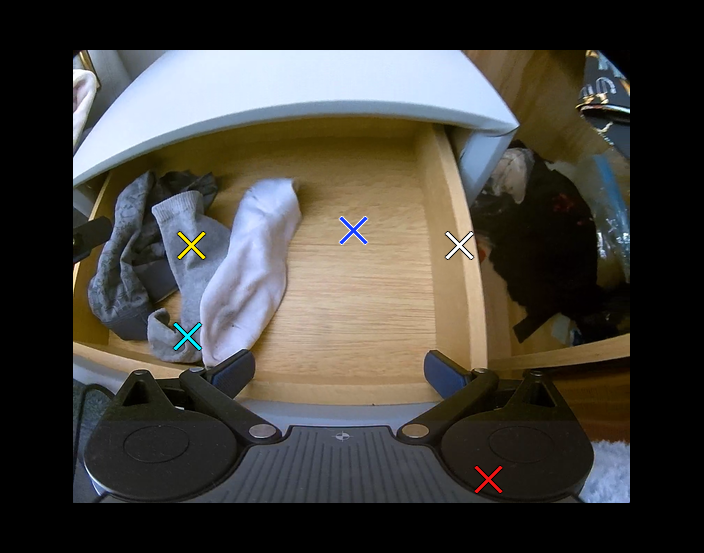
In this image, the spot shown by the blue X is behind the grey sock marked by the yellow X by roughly 3.5 cm.
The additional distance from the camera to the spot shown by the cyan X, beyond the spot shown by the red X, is 13.7 cm.
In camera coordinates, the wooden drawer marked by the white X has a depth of 15.6 cm.
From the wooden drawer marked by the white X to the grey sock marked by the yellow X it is 21.1 cm.
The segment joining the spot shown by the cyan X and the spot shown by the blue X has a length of 16.8 cm.
